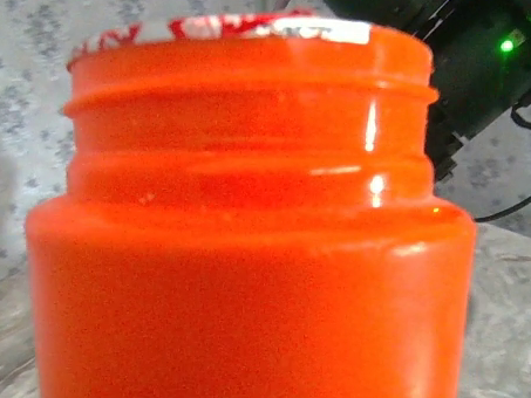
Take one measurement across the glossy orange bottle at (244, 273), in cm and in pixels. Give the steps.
Physical span ≈ 5.2 cm
Edges: (31, 273), (470, 273)
Span in pixels = 470 - 31 = 439 px
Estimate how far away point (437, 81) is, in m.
0.222
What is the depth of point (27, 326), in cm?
44.9
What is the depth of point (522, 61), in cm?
20.9
